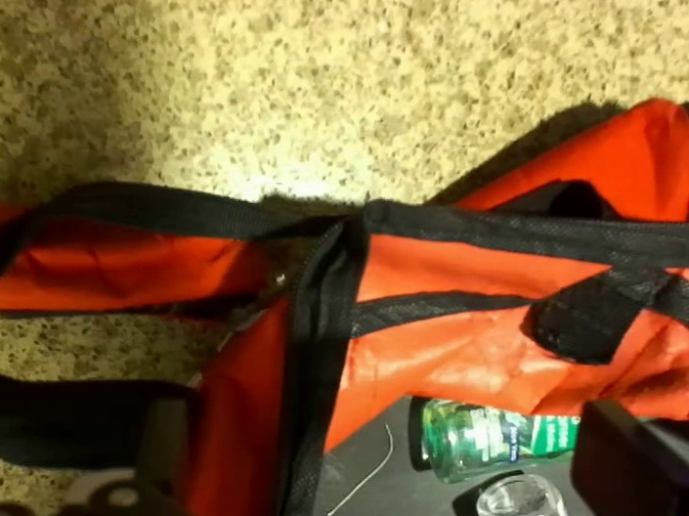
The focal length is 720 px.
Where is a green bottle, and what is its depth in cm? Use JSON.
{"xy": [479, 438], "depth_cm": 29.4}
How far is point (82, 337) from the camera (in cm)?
28.2
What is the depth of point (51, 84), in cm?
26.3
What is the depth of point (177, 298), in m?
0.266
